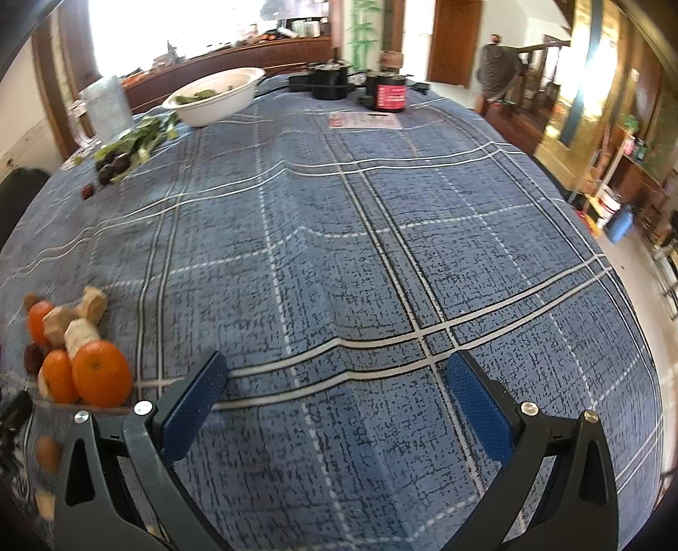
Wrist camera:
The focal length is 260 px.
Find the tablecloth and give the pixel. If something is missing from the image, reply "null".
[382, 237]

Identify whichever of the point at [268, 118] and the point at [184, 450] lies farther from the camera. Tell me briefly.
It would be the point at [268, 118].

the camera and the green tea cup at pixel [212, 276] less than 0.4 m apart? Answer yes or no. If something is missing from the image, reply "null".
null

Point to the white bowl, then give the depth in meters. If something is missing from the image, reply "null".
[216, 97], 0.234 m

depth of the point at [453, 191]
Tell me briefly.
Maybe 0.186 m.

